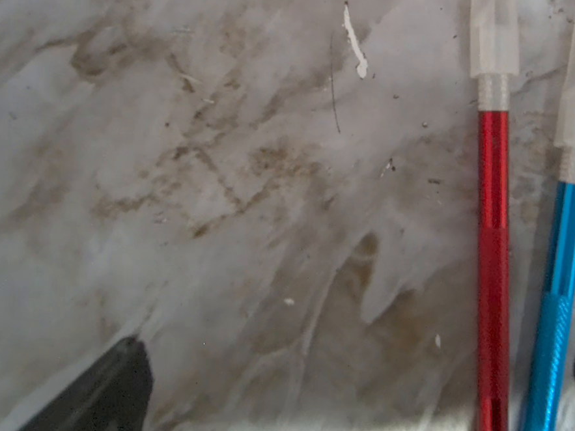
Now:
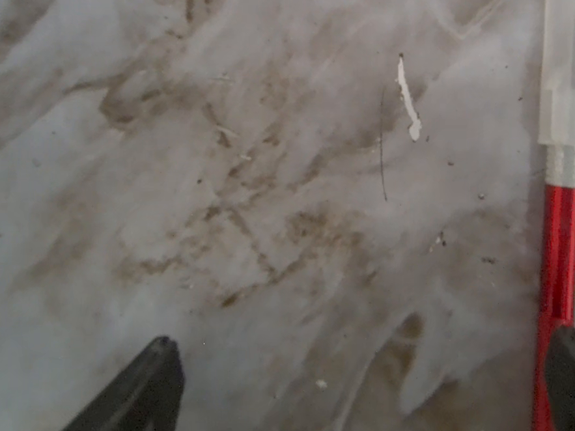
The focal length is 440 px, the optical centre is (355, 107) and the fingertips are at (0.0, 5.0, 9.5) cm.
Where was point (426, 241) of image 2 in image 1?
[377, 168]
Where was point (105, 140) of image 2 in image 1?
[77, 92]
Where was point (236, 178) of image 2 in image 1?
[201, 120]
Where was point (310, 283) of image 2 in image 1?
[274, 211]
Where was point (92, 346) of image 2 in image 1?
[74, 281]
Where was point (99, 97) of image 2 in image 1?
[70, 53]
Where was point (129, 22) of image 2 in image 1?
out of view
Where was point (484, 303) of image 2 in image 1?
[433, 219]
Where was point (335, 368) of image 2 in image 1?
[300, 287]
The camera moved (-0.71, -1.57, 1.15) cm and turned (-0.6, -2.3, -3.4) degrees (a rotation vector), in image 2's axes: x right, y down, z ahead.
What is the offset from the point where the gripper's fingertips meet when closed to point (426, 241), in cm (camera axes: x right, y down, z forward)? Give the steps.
Same point in image 1: (377, 168)
Lens distortion: small
Without the rotation = (377, 168) rotated by (0.6, 2.3, 3.4) degrees = (391, 165)
Shift in y = 165 - 241 = -76 px
Pixels from centre = 165 - 107 = 58 px
Depth = (focal length * move down - pixels from centre * move ahead) / shift = (440 * (-1.57) - 58 * 1.15) / (-76) = (-690.8 - 66.7) / (-76) = -757.5 / (-76) = 10.0 cm
Right of the camera ~ 1.6 cm
Down from the camera ~ 2.8 cm
Offset = (right, down, depth) - fingertips = (1.6, 2.8, 10.0) - (0.0, 5.0, 9.5) = (1.6, -2.2, 0.5) cm
Is that point where the fingertips would close? maybe
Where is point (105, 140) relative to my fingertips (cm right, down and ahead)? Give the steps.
Same point in image 1: (77, 92)
Lens distortion: small
Without the rotation = (77, 92) rotated by (0.6, 2.3, 3.4) degrees = (102, 72)
Shift in y = 72 - 140 = -68 px
Pixels from centre = 72 - 107 = -35 px
Depth = (focal length * move down - pixels from centre * move ahead) / shift = (440 * (-1.57) - (-35) * 1.15) / (-68) = (-690.8 - (-40.25)) / (-68) = -650.55 / (-68) = 9.6 cm
Right of the camera = (x - centre x) * depth / focal length = (105 - 355) * 9.6 / 440 = -5.5 cm
Down from the camera = (y - centre y) * depth / focal length = (140 - 107) * 9.6 / 440 = 0.7 cm
Offset = (right, down, depth) - fingertips = (-5.5, 0.7, 9.6) - (0.0, 5.0, 9.5) = (-5.5, -4.3, 0.1) cm
Is that point where the fingertips would close? no
